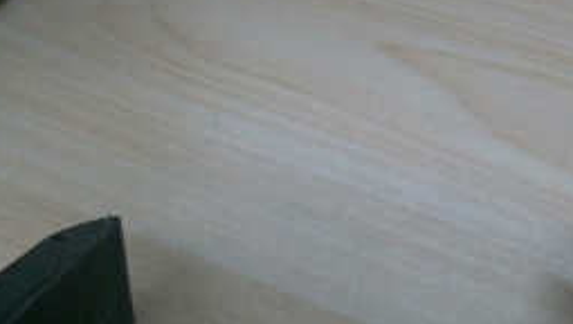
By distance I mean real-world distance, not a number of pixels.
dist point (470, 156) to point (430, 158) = 1.0 centimetres
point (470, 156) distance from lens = 11.2 centimetres
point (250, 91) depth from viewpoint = 12.6 centimetres
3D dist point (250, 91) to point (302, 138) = 1.9 centimetres
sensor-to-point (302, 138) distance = 11.8 centimetres
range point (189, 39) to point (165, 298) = 7.1 centimetres
